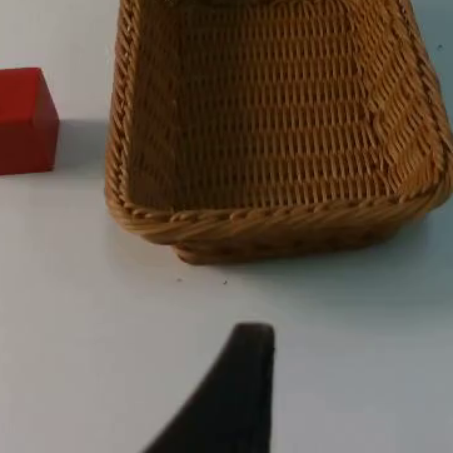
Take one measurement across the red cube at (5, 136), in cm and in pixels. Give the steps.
Real size: about 6.8 cm
Edge pixels: (2, 70), (8, 174)
Apparent size = sqrt((8 - 2)^2 + (174 - 70)^2) = 104 px
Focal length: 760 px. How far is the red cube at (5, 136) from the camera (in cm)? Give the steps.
Depth = focal length * real size / apparent size = 760 * 6.8 / 104 = 49.7 cm
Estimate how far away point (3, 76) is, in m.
0.50
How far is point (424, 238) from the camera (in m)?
0.48
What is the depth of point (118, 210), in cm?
40.7
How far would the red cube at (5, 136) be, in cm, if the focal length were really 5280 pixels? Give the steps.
Depth = focal length * real size / apparent size = 5280 * 6.8 / 104 = 345.2 cm
